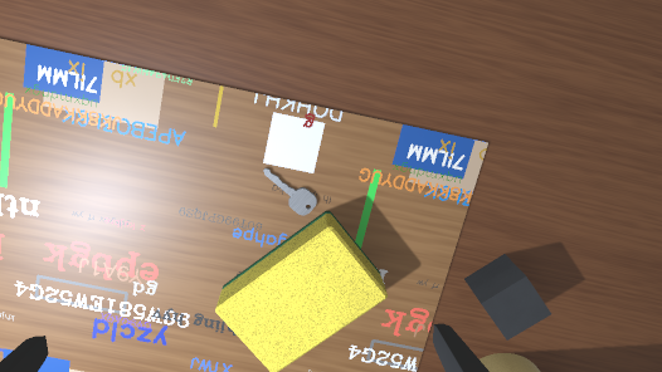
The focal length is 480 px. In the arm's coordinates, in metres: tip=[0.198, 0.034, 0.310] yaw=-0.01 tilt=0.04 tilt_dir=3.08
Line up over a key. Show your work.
Key: at (295, 195)
Where the gripper would land: (286, 122)
Offset right in the picture ≈ 0.007 m
Offset up in the picture ≈ -0.058 m
Picture right, in the arm's axes = (cos(yaw), sin(yaw)) = (cos(-0.01), sin(-0.01)) = (1.000, -0.010)
Picture up, in the arm's axes = (-sin(yaw), cos(yaw)) = (0.010, 1.000)
Move = offset right × picture right + offset up × picture up = 0.007 × (1.000, -0.010) + (-0.058) × (0.010, 1.000) = (0.006, -0.058) m
Goal = tip + move = (0.198, 0.034) + (0.006, -0.058) = (0.204, -0.024) m
Distance to move = √(0.006² + (-0.058)²) = 0.058 m
Already lined up (within 0.02 m)? 0.058 ≥ 0.02, so no
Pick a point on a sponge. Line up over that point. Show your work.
Sponge: at (301, 293)
Where the gripper would land: (286, 122)
Offset right in the picture ≈ 0.011 m
Offset up in the picture ≈ -0.125 m
Picture right, in the arm's axes = (cos(yaw), sin(yaw)) = (cos(-0.01), sin(-0.01)) = (1.000, -0.010)
Picture up, in the arm's axes = (-sin(yaw), cos(yaw)) = (0.010, 1.000)
Move = offset right × picture right + offset up × picture up = 0.011 × (1.000, -0.010) + (-0.125) × (0.010, 1.000) = (0.010, -0.125) m
Goal = tip + move = (0.198, 0.034) + (0.010, -0.125) = (0.208, -0.091) m
Distance to move = √(0.010² + (-0.125)²) = 0.125 m
Already lined up (within 0.02 m)? 0.125 ≥ 0.02, so no
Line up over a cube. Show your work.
Cube: at (507, 297)
Where the gripper would land: (286, 122)
Offset right in the picture ≈ 0.167 m
Offset up in the picture ≈ -0.129 m
Picture right, in the arm's axes = (cos(yaw), sin(yaw)) = (cos(-0.01), sin(-0.01)) = (1.000, -0.010)
Picture up, in the arm's axes = (-sin(yaw), cos(yaw)) = (0.010, 1.000)
Move = offset right × picture right + offset up × picture up = 0.167 × (1.000, -0.010) + (-0.129) × (0.010, 1.000) = (0.166, -0.131) m
Goal = tip + move = (0.198, 0.034) + (0.166, -0.131) = (0.364, -0.097) m
Distance to move = √(0.166² + (-0.131)²) = 0.211 m
Already lined up (within 0.02 m)? 0.211 ≥ 0.02, so no
